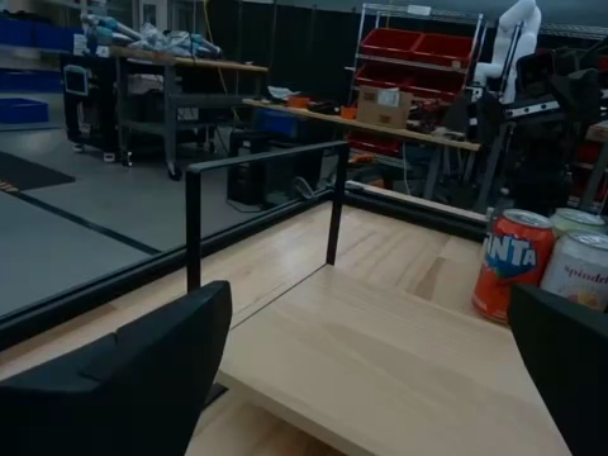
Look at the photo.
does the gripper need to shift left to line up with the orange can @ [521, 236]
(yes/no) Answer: No
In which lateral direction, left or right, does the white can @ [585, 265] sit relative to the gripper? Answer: Right
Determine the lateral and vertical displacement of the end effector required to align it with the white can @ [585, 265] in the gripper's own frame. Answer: 23.1 centimetres right, then 11.1 centimetres down
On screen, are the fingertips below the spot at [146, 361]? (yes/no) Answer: No
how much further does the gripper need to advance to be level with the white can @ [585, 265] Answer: 26.6 centimetres
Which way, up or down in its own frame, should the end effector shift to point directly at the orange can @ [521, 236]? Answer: Down
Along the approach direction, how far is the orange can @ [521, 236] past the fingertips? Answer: 30.8 centimetres
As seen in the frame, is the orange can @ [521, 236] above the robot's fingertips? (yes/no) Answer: Yes
